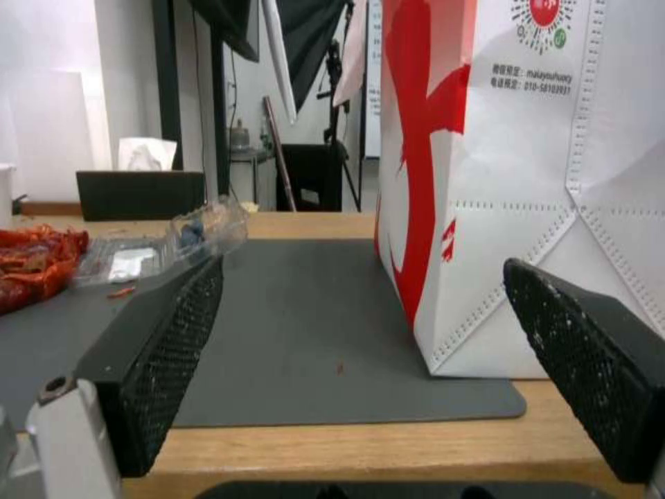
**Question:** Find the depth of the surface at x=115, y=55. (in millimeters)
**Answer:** 813 mm

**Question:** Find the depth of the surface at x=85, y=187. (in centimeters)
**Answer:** 68.9 cm

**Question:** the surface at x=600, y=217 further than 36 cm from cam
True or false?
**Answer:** False

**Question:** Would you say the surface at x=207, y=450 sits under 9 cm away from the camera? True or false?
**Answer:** False

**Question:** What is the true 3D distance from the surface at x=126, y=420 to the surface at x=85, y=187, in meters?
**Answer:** 0.784 m

